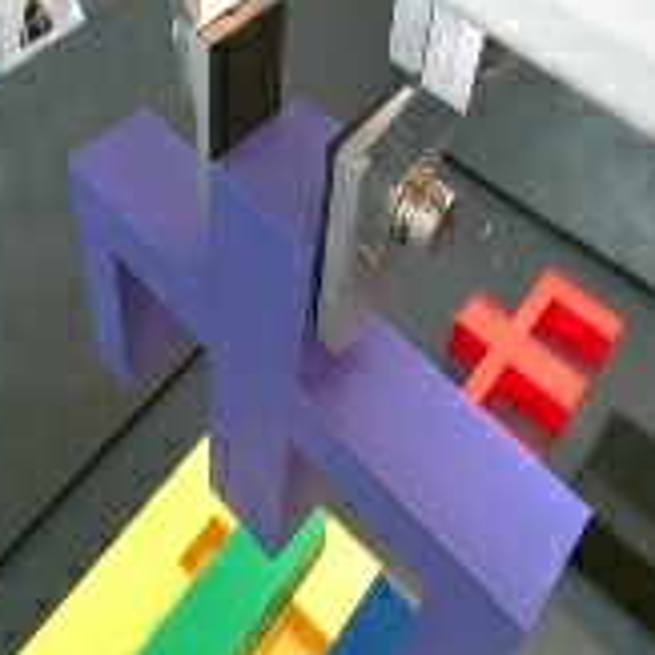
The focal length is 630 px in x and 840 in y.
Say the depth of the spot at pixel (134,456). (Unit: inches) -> About 18.3 inches from the camera.
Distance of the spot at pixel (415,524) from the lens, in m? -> I'd say 0.148 metres.
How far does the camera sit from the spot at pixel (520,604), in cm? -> It's about 14.0 centimetres away.
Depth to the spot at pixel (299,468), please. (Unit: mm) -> The depth is 187 millimetres.
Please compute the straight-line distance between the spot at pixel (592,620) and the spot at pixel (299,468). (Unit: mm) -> They're about 329 millimetres apart.
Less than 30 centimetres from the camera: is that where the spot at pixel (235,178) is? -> yep
